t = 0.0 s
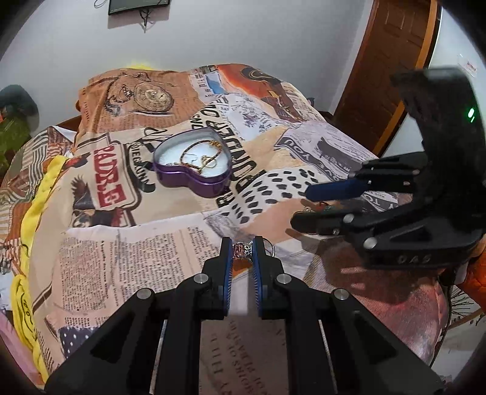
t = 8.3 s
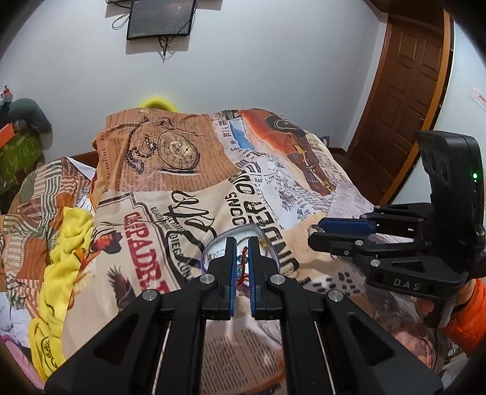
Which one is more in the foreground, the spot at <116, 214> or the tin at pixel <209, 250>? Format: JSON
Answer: {"result": "tin at pixel <209, 250>"}
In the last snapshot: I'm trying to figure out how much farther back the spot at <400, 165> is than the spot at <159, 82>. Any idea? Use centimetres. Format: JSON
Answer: {"result_cm": 35.0}
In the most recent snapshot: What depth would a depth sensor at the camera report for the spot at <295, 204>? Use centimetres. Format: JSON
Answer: {"result_cm": 33.8}
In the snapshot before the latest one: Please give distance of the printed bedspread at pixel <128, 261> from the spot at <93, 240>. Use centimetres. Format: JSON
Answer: {"result_cm": 5.1}
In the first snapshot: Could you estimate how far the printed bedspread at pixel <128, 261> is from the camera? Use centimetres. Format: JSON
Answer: {"result_cm": 14.5}
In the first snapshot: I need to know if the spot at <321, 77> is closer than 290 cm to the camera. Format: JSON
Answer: {"result": true}
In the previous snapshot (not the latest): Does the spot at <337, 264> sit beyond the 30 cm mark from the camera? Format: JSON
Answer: {"result": false}
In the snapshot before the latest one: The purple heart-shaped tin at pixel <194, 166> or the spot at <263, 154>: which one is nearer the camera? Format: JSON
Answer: {"result": "purple heart-shaped tin at pixel <194, 166>"}
